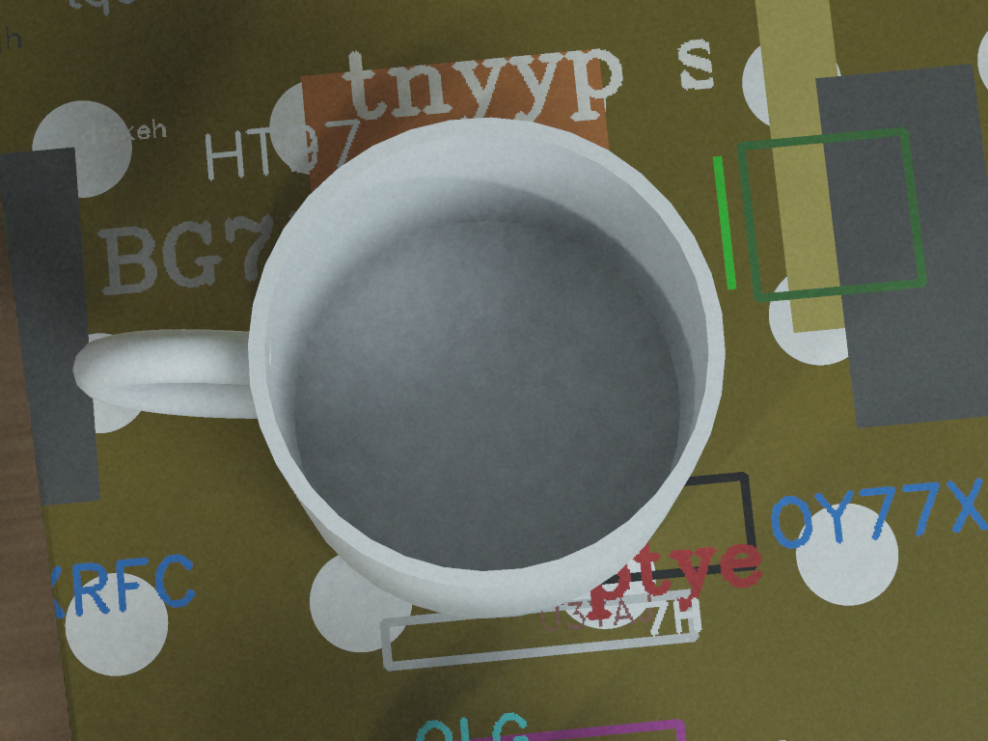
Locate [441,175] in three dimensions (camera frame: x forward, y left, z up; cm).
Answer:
(51.7, 1.0, 3.8)

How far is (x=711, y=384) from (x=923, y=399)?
0.307ft

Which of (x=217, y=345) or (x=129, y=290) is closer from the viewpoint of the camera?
(x=217, y=345)

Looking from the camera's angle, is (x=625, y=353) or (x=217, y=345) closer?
(x=217, y=345)

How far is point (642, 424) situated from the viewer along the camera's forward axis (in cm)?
55.6

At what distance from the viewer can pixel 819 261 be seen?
0.565 meters

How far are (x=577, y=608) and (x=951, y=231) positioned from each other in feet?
0.371

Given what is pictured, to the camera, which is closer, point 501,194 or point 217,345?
point 217,345

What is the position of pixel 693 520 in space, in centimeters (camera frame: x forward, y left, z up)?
(55.6, -4.2, -3.1)

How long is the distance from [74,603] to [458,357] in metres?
0.095

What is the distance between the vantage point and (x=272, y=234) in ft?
1.857

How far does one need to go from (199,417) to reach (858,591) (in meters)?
0.142

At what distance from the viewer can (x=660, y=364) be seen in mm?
558

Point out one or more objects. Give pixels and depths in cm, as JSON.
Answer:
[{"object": "mug", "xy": [464, 364], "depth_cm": 55.8}]

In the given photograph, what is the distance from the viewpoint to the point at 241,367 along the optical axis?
0.493 m

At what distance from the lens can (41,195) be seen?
22.34 inches

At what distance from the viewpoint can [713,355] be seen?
0.483m

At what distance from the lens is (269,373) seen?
1.612 feet
